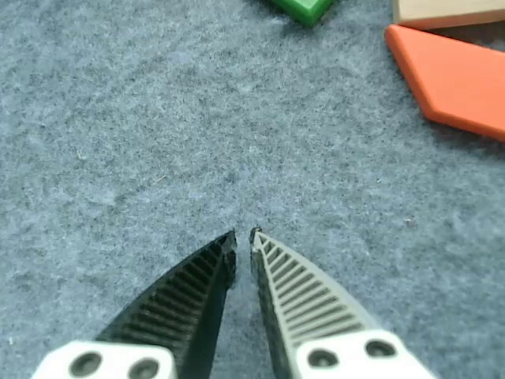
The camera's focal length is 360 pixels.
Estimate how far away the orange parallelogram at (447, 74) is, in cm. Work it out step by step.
True size ≈ 2.6 cm
Endpoints: (435, 121), (457, 40)
Apparent size = sqrt((457 - 435)^2 + (121 - 40)^2) = 84 px
Distance from the camera = focal length * true size / apparent size = 360 * 2.6 / 84 = 11.1 cm
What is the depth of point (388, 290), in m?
0.122
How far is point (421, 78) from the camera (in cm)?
11.5
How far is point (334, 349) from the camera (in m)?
0.073
